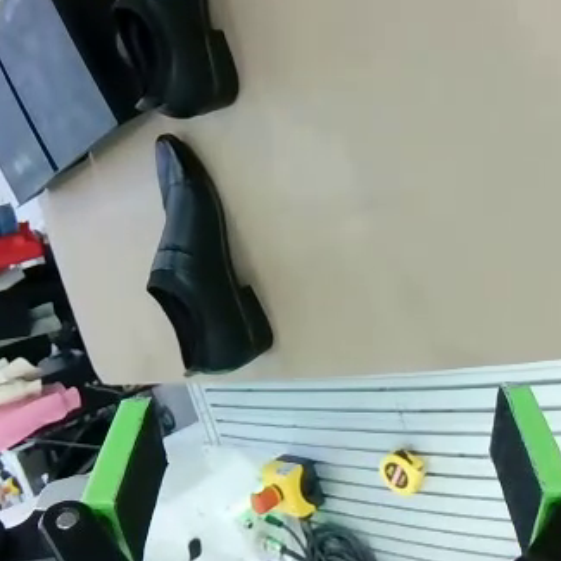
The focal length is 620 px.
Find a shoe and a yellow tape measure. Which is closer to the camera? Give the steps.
Shoe: at (220, 320), depth: about 64.3 cm
Yellow tape measure: at (404, 470), depth: about 75.5 cm
Compare the depths: 64.3 < 75.5
Answer: shoe
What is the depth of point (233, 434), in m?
1.070
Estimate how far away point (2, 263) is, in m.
1.798
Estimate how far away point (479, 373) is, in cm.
66.2
